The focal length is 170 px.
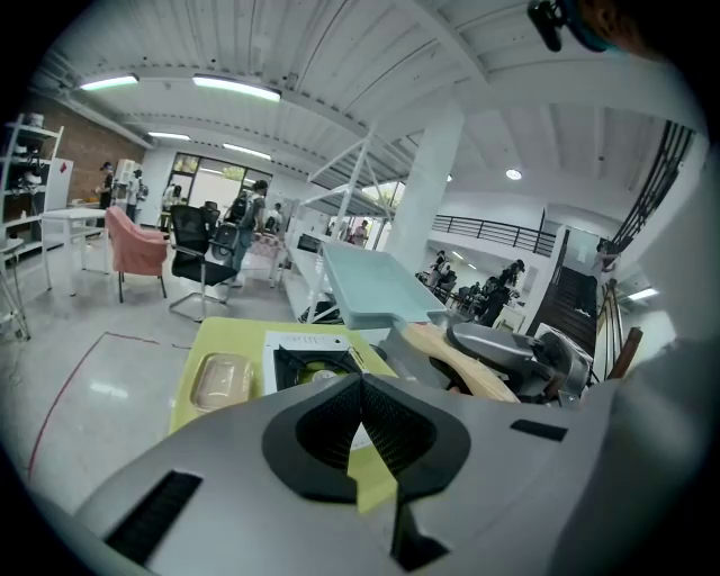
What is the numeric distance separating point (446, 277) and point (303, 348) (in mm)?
4878

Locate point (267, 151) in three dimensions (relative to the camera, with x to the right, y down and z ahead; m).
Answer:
(-2.213, -3.381, 3.148)

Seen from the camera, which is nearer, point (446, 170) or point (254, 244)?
point (446, 170)

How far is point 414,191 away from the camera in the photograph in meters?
1.17

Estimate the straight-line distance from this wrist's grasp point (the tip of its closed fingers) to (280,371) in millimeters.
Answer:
308

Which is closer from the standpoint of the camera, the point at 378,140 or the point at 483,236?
the point at 378,140

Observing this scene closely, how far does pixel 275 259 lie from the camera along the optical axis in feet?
8.13

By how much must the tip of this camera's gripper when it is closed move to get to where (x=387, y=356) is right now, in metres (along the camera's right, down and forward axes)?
(0.251, 0.532, 1.323)

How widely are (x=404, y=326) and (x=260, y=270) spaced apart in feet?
11.39

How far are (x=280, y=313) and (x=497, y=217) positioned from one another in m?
6.71

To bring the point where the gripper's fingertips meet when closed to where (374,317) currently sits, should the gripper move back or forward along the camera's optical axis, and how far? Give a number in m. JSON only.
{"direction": "forward", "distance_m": 0.094}

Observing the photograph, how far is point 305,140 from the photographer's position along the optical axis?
9.048ft

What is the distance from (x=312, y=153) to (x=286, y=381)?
4.62m

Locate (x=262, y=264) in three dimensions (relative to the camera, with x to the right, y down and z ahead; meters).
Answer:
(-2.064, -0.543, 3.369)

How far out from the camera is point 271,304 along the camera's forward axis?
6.735 feet

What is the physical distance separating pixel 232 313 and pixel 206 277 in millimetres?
556

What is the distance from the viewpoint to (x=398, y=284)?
0.33m

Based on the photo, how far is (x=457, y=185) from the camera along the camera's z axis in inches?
194.95

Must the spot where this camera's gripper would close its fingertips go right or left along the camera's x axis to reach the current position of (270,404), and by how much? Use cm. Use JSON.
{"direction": "left", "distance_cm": 5.1}

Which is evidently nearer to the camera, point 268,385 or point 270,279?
point 268,385

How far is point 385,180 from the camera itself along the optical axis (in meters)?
1.69

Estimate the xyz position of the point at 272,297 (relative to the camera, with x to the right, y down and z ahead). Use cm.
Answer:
(-119.5, 10.6, 222.9)

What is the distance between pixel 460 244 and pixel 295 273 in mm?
5683

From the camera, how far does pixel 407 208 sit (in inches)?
47.67

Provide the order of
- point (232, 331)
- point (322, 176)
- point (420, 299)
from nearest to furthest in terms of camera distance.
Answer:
point (420, 299) < point (232, 331) < point (322, 176)

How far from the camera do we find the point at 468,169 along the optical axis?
3.90 meters

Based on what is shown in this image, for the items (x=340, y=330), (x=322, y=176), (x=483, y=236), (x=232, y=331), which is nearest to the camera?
(x=232, y=331)
